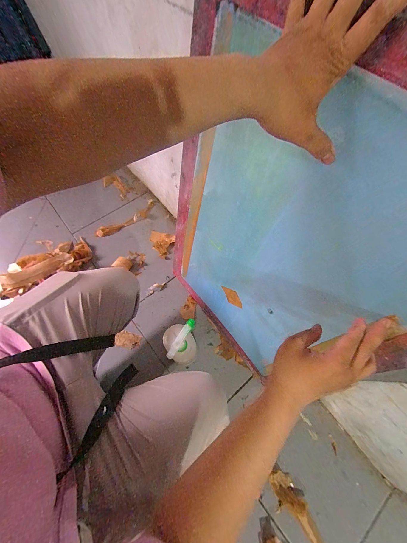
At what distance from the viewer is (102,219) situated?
2.909ft

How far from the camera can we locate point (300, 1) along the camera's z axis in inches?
7.12

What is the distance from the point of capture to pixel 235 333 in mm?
606

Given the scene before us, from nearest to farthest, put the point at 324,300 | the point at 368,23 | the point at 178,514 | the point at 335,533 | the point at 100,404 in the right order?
the point at 368,23 < the point at 178,514 < the point at 324,300 < the point at 100,404 < the point at 335,533

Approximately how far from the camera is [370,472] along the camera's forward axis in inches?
22.00

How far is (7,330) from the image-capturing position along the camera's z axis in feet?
1.20

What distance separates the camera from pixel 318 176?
241 millimetres

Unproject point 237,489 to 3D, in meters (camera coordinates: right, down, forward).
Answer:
(0.034, 0.218, 0.220)

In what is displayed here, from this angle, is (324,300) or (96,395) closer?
(324,300)

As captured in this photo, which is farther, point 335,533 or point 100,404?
point 335,533

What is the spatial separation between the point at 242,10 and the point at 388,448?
0.77 meters

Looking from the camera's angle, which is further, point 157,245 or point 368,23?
point 157,245

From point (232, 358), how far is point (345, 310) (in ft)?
1.44

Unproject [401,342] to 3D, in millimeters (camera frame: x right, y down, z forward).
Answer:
(235, 84, 260)

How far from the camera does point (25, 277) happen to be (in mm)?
687

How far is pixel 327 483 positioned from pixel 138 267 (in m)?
0.81

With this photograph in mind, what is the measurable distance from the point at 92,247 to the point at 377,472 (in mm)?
1079

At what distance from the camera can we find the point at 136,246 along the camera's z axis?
83.9 cm

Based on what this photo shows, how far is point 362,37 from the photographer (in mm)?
165

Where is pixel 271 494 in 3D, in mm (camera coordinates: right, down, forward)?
(164, 540, 531)

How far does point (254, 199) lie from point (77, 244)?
0.72m

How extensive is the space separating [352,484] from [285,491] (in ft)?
0.57

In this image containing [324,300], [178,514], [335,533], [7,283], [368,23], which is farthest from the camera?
[7,283]
